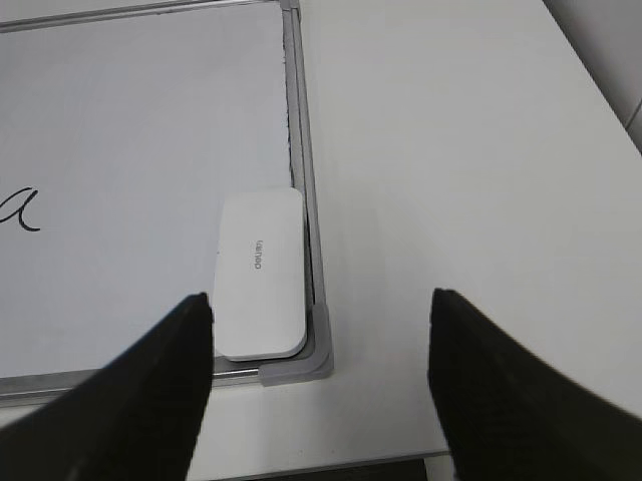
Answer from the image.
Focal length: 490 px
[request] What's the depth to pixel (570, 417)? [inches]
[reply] 2.7 in
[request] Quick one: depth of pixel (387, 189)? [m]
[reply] 0.404 m
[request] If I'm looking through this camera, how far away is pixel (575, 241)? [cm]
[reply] 36.2 cm
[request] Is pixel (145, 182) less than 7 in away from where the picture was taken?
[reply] no
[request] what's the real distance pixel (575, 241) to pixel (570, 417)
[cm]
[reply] 32.9 cm
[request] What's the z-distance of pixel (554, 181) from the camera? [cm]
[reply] 39.5 cm
